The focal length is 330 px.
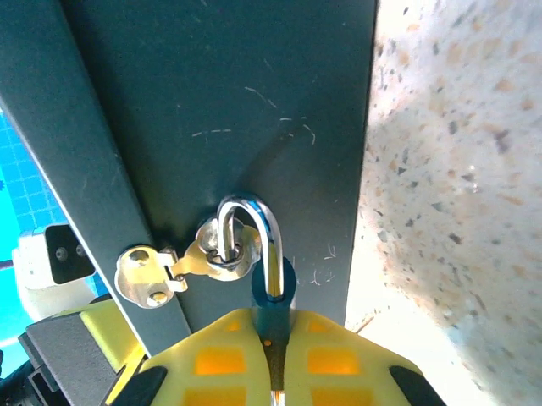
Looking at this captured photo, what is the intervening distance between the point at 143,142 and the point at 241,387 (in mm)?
52

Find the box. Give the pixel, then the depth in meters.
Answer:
(254,101), 0.072 meters

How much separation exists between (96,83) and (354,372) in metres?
0.07

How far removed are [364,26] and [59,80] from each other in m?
0.06

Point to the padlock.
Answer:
[273, 254]

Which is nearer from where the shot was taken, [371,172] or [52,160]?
[52,160]

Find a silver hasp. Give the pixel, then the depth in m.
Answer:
(146, 272), 0.084 m

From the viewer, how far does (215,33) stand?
62mm

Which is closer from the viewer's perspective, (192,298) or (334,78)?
(334,78)

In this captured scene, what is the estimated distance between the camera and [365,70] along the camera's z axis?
7.7 cm

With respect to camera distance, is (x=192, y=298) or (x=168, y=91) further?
(x=192, y=298)

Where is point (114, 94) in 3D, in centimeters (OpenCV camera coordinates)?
(-3.0, -2.2, 6.4)

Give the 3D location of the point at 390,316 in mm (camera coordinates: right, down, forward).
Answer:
(37, 34, 103)

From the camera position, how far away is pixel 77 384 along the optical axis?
0.16 metres

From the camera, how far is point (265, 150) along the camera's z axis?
0.262ft

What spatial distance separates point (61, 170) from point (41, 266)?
0.20 m

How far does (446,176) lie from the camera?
6.6 centimetres

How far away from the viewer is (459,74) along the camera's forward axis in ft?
0.19

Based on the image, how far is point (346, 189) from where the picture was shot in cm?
9.7

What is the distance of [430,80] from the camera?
63 millimetres
